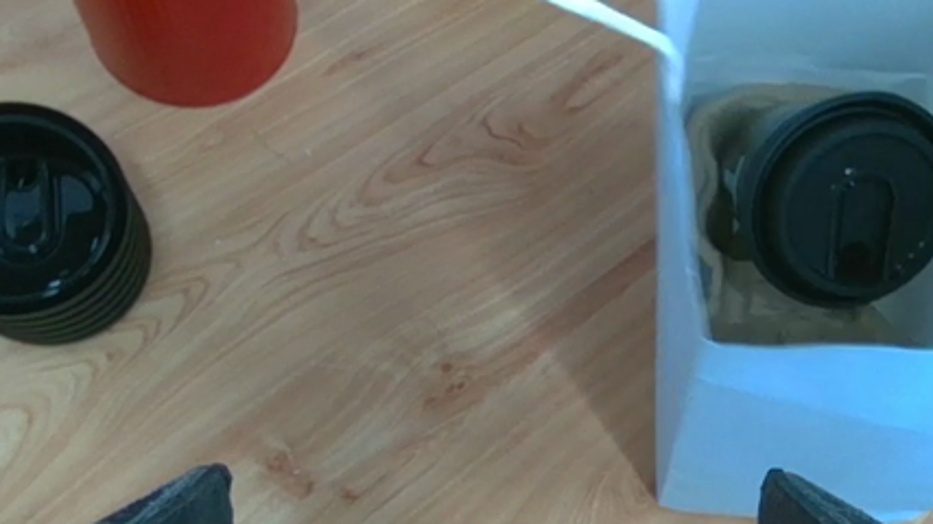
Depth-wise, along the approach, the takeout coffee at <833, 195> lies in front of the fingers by 22 centimetres.
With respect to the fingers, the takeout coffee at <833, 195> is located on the right.
